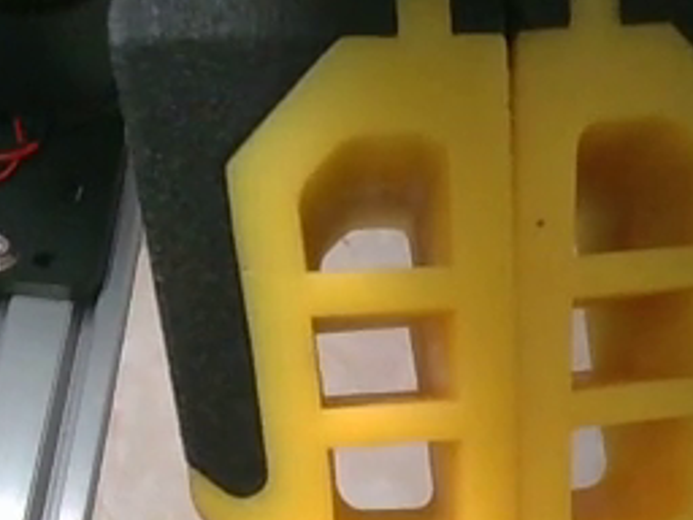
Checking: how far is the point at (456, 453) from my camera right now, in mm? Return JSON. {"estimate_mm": 82}
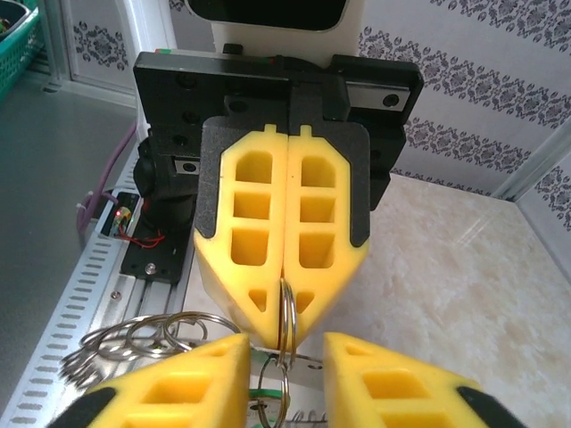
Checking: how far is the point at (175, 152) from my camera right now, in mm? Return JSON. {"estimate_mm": 142}
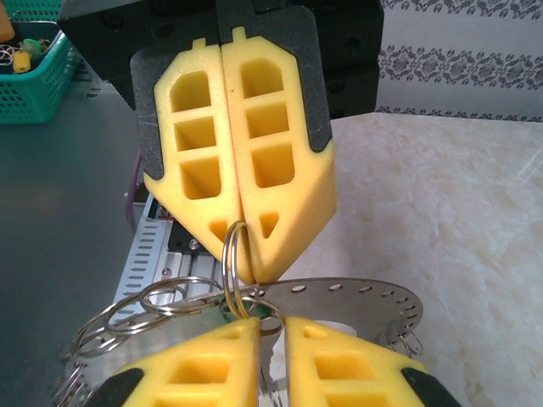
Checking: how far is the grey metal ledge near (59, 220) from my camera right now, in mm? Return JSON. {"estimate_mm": 452}
